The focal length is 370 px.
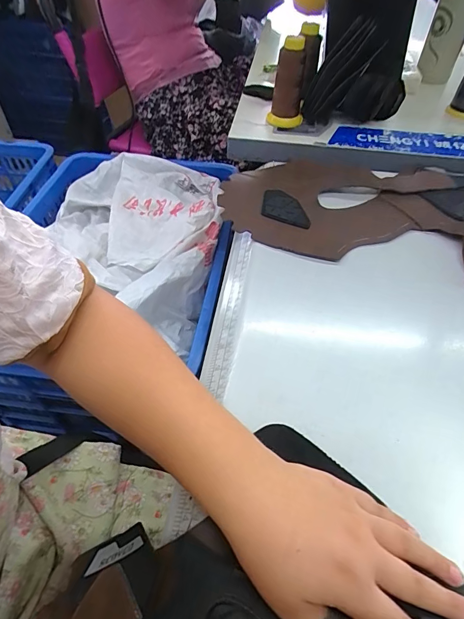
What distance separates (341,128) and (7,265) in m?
0.573

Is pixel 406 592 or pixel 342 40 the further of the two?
pixel 342 40

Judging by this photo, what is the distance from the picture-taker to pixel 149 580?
260 millimetres

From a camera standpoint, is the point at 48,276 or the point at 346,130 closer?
the point at 48,276

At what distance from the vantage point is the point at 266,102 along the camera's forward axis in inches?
26.09

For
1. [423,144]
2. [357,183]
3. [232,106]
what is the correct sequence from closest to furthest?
[357,183] → [423,144] → [232,106]

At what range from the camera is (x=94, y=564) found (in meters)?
0.286

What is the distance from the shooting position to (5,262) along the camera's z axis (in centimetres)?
22.8

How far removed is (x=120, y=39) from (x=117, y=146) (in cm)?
25.0

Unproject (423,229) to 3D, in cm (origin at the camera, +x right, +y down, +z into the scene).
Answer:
(24.5, -10.2, 47.8)

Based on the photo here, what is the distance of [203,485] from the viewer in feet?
0.779

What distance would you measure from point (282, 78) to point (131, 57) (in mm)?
576

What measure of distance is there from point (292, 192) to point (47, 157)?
0.638 m

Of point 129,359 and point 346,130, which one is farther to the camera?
point 346,130

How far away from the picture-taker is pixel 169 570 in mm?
257

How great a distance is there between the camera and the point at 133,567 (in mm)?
269

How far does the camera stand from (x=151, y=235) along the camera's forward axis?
729mm

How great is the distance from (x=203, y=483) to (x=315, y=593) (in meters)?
0.087

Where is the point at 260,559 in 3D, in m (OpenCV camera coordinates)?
(0.017, 0.148, 0.221)

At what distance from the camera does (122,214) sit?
758mm

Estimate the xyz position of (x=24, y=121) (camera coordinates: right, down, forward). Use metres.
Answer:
(-0.811, -0.732, 1.458)

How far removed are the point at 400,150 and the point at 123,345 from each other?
0.535 meters

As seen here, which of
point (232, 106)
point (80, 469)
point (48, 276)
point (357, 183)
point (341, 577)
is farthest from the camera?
point (232, 106)
